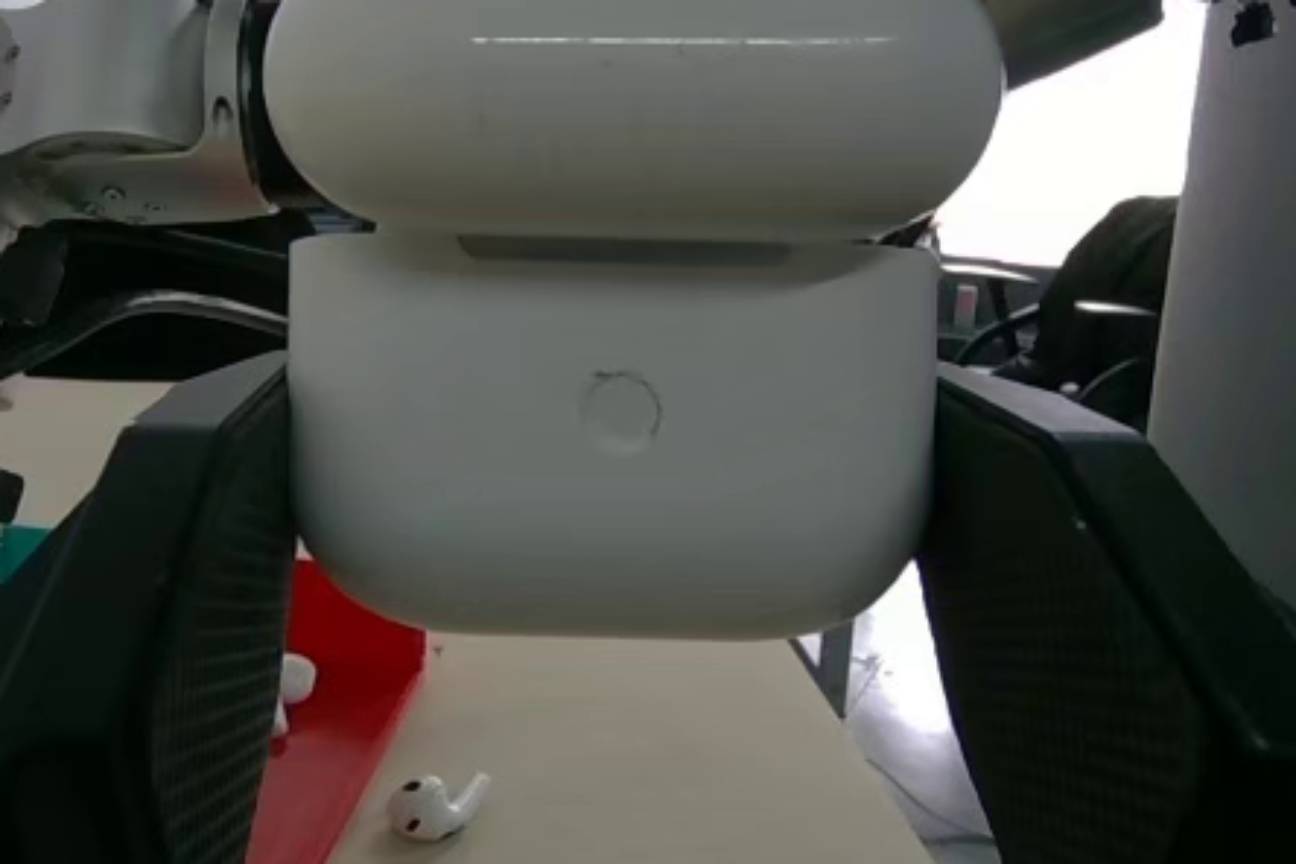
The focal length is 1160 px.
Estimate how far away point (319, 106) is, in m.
0.08
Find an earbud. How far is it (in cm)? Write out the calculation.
Location: (424, 815)
Edge pixels: (389, 811), (476, 807)
Size in pixels = √((476 − 389)² + (811 − 807)²) = 87 px
Actual size ≈ 2.6 cm
Depth = focal length × actual size / size in pixels = 1160 × 2.6 / 87 = 34.7 cm
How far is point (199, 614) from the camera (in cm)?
6.8
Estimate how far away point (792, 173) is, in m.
0.08
